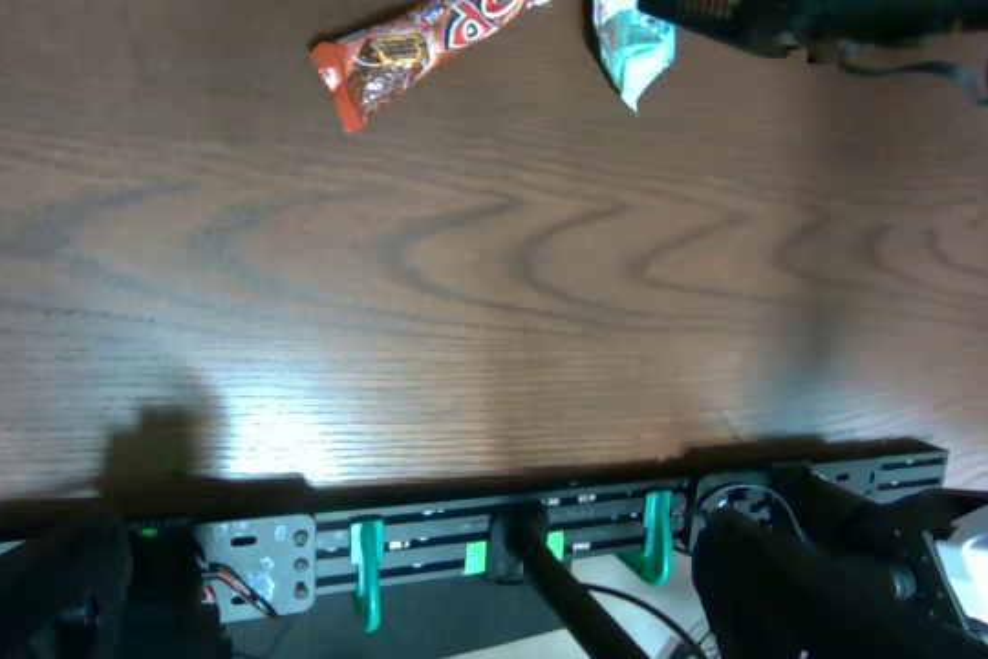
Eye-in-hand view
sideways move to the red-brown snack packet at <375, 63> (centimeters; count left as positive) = 2.0
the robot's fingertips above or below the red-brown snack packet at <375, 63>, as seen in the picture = below
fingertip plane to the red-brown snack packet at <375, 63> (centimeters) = 31.1
